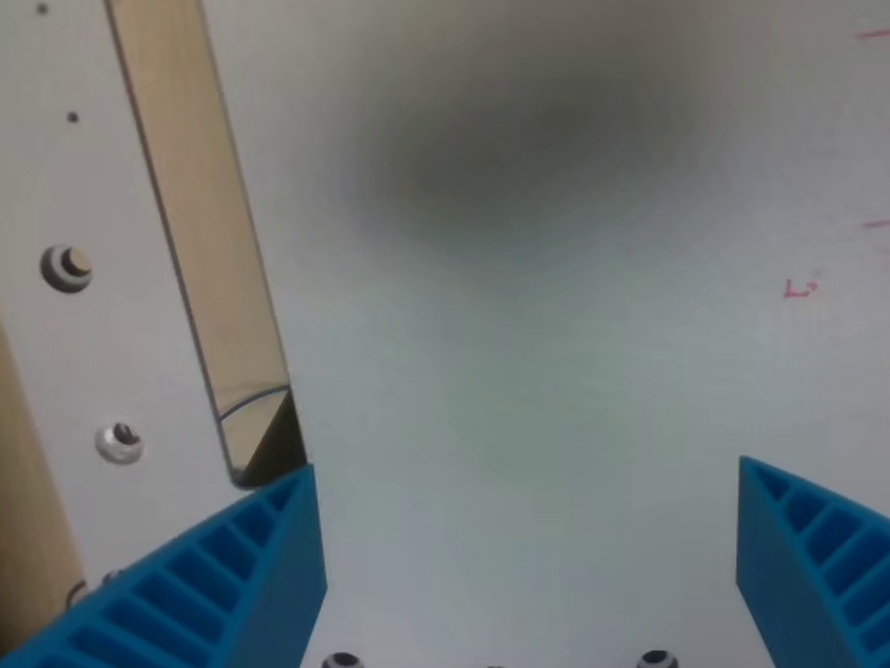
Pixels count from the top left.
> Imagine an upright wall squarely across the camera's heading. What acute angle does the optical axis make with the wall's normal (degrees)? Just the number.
71
